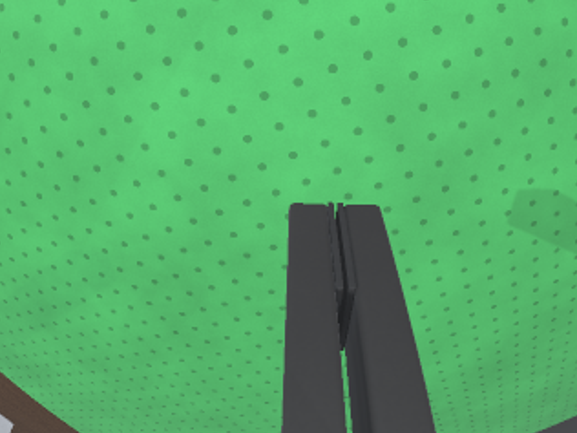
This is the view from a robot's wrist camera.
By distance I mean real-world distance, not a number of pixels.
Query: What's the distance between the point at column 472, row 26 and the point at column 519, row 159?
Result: Approximately 6.6 centimetres.
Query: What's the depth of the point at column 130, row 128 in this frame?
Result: Approximately 16.1 centimetres.
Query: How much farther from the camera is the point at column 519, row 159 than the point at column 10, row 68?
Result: Approximately 2.3 centimetres.
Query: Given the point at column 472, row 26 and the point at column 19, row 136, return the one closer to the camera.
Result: The point at column 472, row 26.
